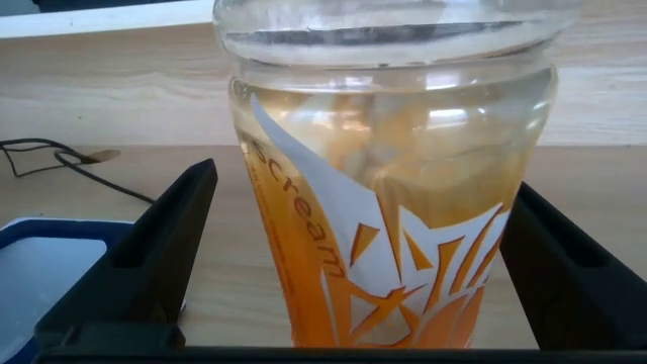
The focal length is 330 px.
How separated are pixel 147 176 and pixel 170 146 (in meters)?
0.094

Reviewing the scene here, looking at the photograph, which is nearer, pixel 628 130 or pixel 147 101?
pixel 628 130

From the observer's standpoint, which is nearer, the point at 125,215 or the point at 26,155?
the point at 125,215

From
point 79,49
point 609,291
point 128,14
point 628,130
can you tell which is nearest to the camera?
point 609,291

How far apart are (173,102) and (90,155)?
5.65 inches

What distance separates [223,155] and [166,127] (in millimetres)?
108

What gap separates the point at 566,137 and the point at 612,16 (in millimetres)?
119

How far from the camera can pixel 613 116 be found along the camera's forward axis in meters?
0.345

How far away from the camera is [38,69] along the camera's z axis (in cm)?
45.6

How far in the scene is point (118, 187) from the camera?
36.7cm

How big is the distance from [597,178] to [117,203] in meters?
0.470

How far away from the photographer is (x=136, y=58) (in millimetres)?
422

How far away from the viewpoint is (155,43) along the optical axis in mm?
407

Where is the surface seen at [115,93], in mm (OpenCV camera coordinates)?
(-284, -126, 455)

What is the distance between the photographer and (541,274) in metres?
0.082

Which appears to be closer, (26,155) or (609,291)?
(609,291)

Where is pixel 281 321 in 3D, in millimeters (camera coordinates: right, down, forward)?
(-24, 81, 199)

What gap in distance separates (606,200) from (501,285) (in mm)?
153

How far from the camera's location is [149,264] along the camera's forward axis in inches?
2.93

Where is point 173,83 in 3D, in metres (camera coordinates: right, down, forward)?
(-0.194, -0.133, 0.431)

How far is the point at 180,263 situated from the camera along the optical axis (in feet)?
0.287

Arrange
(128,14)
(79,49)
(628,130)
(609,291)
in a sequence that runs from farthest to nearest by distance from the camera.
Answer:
(79,49) > (628,130) > (128,14) > (609,291)

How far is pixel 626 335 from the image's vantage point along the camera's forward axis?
0.199 ft
